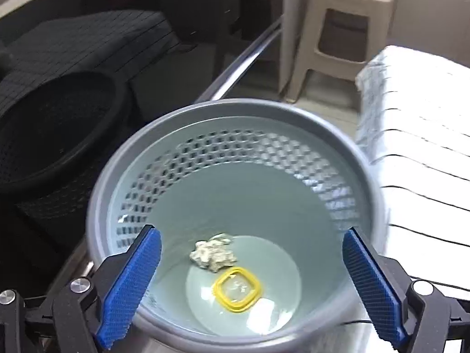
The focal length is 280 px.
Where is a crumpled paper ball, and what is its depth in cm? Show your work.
Pixel: (212, 252)
Edges: (192, 262), (230, 248)
Span in pixels = sqrt((230 - 192)^2 + (262 - 248)^2) = 40 px
Real span ≈ 6.5 cm
Depth = focal length * real span / span in pixels = 280 * 6.5 / 40 = 45.5 cm
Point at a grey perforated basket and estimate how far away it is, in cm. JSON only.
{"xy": [234, 110], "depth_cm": 32.4}
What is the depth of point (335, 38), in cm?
87.0
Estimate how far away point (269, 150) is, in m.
0.351
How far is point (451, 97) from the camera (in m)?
0.384
